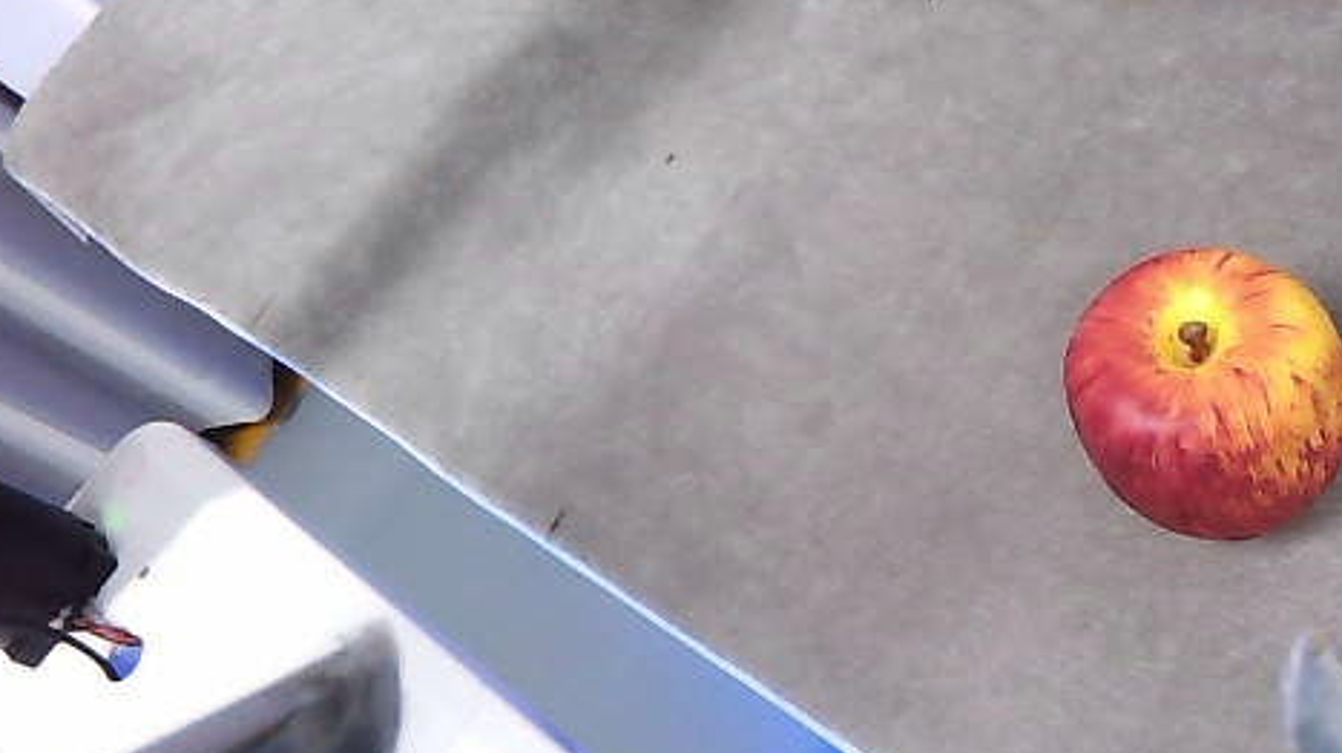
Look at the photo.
<question>What gripper opening do I need for the apple in cm? Number only.</question>
<answer>6.6</answer>
<question>From where this photo was taken, how far away is the apple in cm? Number only.</question>
<answer>31.2</answer>
